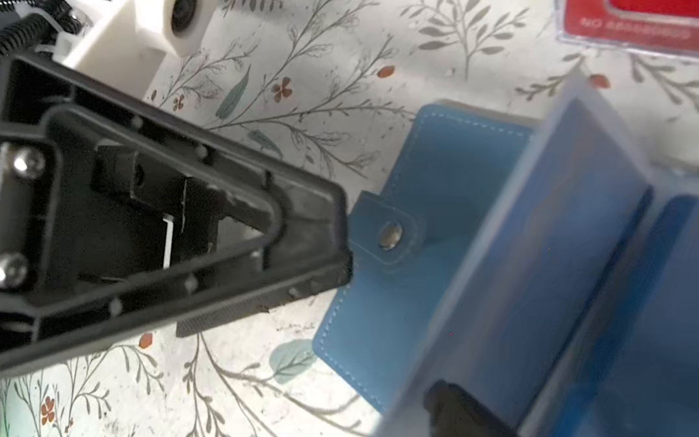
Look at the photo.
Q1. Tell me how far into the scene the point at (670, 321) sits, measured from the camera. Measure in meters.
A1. I'd estimate 0.133 m.

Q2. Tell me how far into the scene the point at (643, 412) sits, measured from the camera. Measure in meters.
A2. I'd estimate 0.131 m.

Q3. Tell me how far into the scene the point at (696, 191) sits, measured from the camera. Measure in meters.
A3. I'd estimate 0.138 m.

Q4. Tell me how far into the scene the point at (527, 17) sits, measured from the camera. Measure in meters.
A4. I'd estimate 0.189 m.

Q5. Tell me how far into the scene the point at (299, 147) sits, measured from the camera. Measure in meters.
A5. I'd estimate 0.221 m.

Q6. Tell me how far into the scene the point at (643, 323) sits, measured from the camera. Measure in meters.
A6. I'd estimate 0.135 m.

